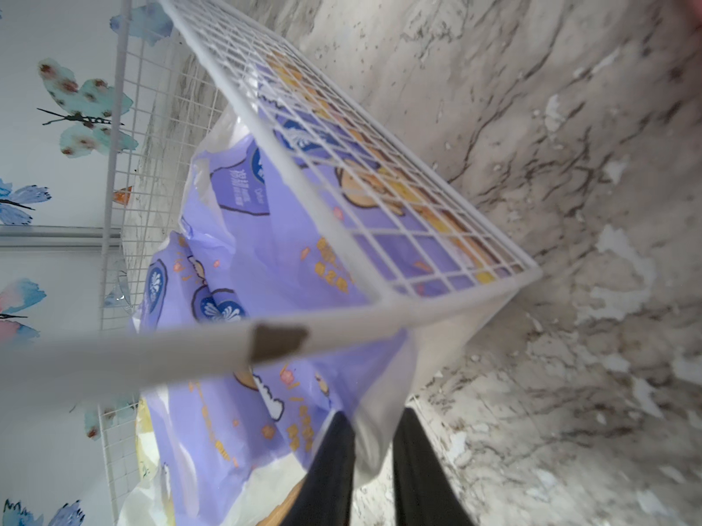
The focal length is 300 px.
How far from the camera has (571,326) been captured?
93 mm

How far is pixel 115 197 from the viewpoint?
57.8 centimetres

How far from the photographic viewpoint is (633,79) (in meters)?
0.079

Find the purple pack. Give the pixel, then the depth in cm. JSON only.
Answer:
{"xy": [270, 254], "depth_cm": 10.8}

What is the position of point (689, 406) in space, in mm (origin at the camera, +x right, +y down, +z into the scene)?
(92, 36, 75)

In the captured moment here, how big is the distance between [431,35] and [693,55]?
8.4 cm

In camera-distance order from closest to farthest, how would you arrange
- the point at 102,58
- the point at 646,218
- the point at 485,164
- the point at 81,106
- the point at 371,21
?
the point at 646,218 → the point at 485,164 → the point at 371,21 → the point at 102,58 → the point at 81,106

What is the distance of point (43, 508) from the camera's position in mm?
451

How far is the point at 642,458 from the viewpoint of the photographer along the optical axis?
0.082 m

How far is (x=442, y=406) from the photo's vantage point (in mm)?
127

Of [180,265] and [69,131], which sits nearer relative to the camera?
[180,265]

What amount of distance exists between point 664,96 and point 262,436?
0.163 m

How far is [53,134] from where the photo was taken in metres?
0.448

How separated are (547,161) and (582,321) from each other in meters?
0.050

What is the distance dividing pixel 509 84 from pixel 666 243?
6.7cm

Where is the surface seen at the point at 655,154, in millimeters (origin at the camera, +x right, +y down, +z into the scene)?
(85, -28, 77)

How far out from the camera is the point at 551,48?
0.303 feet

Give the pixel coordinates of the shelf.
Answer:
(398,218)

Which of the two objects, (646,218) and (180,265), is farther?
(180,265)
